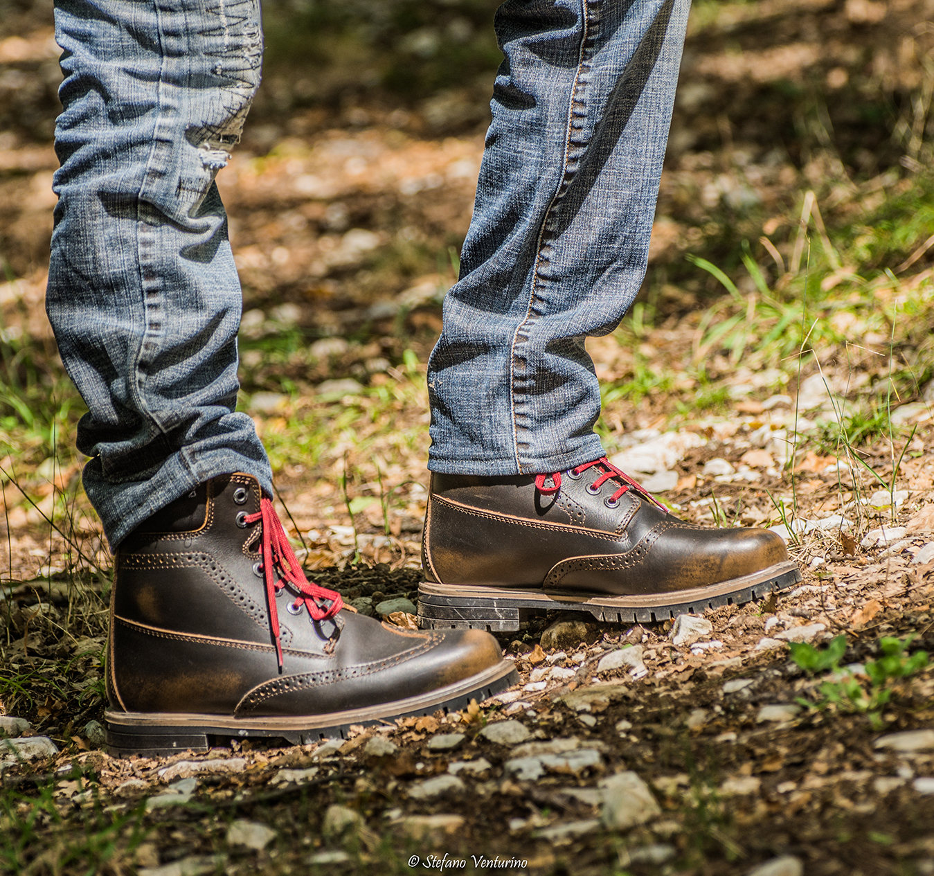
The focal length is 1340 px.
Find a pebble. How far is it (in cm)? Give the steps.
Pixel: (201, 768)
Endpoints: (159, 773), (246, 762)
Span in pixels = √((246 − 159)² + (773 − 762)²) = 88 px
Real span ≈ 6.4 cm
Distance from the camera = focal length × real span / span in pixels = 1340 × 6.4 / 88 = 97.5 cm
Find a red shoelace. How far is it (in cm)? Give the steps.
Pixel: (289, 573)
Endpoints: (261, 498), (313, 618)
Span in pixels = √((313 − 261)² + (618 − 498)²) = 131 px
Real span ≈ 9.8 cm
Distance from the camera = focal length × real span / span in pixels = 1340 × 9.8 / 131 = 100.2 cm
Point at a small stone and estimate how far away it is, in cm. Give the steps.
Pixel: (626, 801)
Endpoints: (605, 778), (645, 823)
Span in pixels = √((645 − 605)² + (823 − 778)²) = 60 px
Real span ≈ 3.8 cm
Distance from the camera = focal length × real span / span in pixels = 1340 × 3.8 / 60 = 84.9 cm
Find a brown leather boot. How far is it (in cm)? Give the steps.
Pixel: (261, 637)
Endpoints: (112, 603), (513, 682)
Span in pixels = √((513 − 112)² + (682 − 603)²) = 409 px
Real span ≈ 30.2 cm
Distance from the camera = focal length × real span / span in pixels = 1340 × 30.2 / 409 = 98.9 cm
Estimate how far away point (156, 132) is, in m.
0.896
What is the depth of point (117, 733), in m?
1.004
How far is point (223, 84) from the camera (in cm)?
91.7
